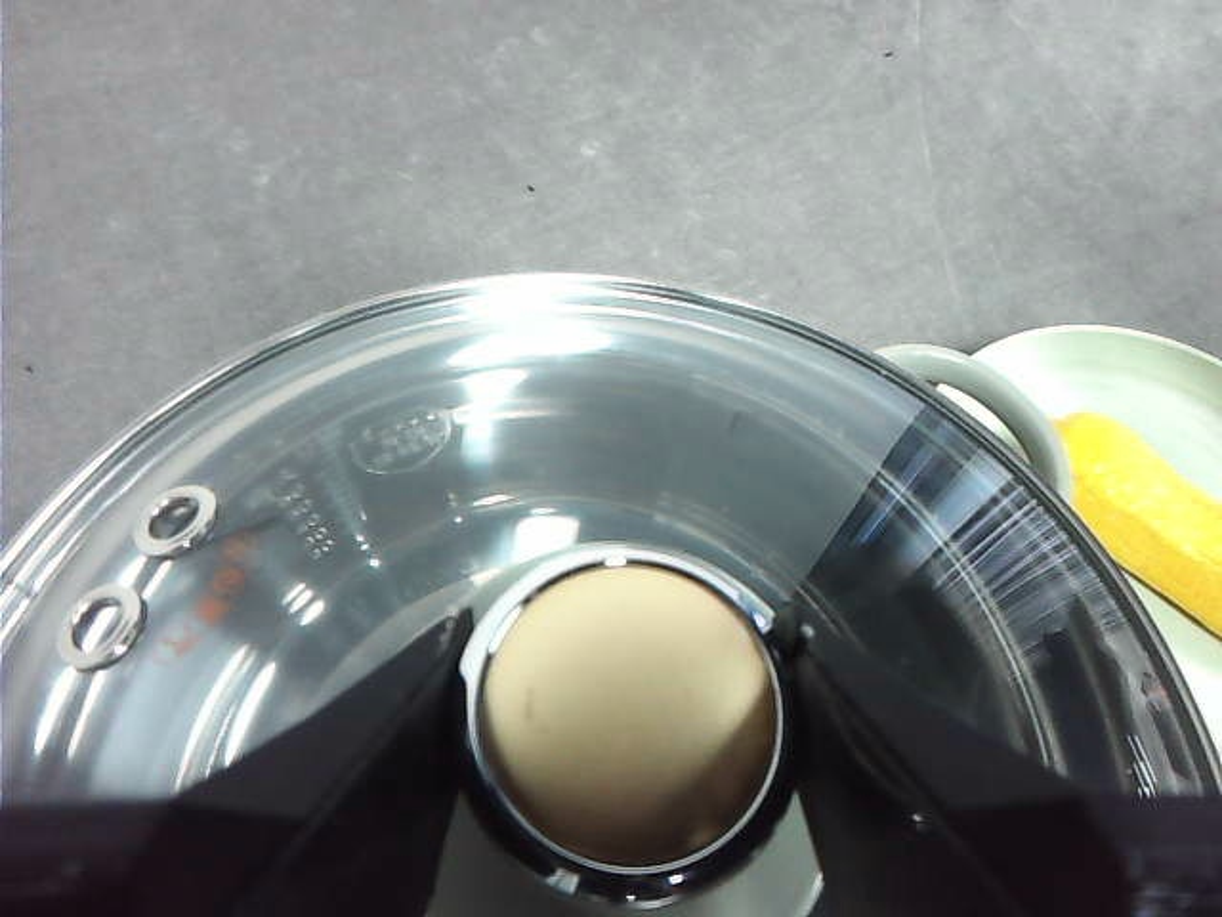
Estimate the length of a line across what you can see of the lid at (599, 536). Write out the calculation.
Physical size ≈ 22.9 cm
Edges: (14, 543), (1083, 532)
Apparent size = √((1083 − 14)² + (543 − 532)²) = 1069 px
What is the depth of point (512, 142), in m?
0.44
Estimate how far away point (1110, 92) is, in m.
0.50
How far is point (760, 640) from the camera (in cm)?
11.7
